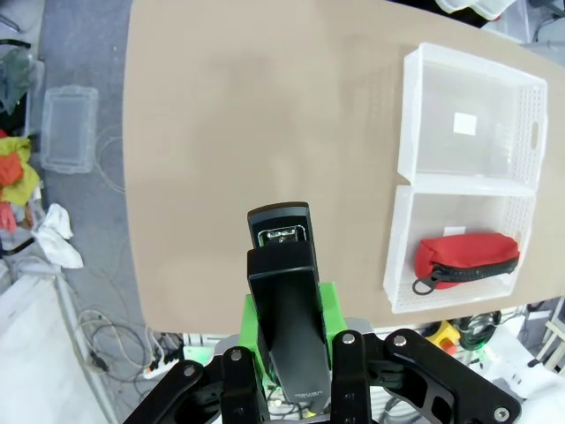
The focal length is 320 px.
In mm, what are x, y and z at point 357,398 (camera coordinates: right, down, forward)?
(22, 52, 80)

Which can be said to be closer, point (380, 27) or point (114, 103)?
point (380, 27)

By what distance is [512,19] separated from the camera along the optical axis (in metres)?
1.133

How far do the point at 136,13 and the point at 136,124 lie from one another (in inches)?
7.03

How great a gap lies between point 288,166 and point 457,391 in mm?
431

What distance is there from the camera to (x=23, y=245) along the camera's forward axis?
4.498 feet

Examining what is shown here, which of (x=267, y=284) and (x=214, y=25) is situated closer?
(x=267, y=284)

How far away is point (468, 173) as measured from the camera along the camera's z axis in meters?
0.513

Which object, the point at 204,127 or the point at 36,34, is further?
the point at 36,34

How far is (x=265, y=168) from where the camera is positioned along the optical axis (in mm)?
483

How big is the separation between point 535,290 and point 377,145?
0.608 metres

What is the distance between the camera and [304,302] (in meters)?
0.124

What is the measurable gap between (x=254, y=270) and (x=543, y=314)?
2841mm

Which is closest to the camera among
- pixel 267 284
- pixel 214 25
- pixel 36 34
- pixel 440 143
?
pixel 267 284

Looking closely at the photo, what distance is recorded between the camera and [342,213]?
517 millimetres

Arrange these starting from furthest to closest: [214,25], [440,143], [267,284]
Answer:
[440,143]
[214,25]
[267,284]

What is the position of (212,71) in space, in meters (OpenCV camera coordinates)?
(-0.103, -0.213, 0.429)

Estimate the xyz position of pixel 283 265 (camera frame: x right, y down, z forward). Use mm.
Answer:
(0, 18, 120)

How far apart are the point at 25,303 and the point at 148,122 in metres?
1.445

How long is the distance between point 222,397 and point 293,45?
46.0 centimetres

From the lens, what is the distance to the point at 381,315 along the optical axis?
1.939ft

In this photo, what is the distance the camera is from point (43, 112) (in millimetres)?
1174

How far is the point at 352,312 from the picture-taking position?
0.581m
